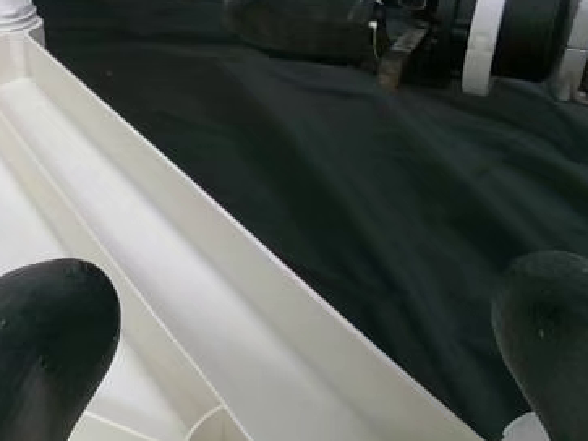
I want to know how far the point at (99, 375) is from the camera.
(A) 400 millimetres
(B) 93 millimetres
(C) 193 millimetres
B
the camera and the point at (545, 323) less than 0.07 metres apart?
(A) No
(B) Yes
A
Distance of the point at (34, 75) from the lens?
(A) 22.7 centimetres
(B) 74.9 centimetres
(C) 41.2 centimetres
C
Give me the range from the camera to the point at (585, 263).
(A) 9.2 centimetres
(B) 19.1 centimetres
A
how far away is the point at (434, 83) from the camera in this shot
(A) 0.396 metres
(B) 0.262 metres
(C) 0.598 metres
B
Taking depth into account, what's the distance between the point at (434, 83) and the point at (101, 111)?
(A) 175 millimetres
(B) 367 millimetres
A
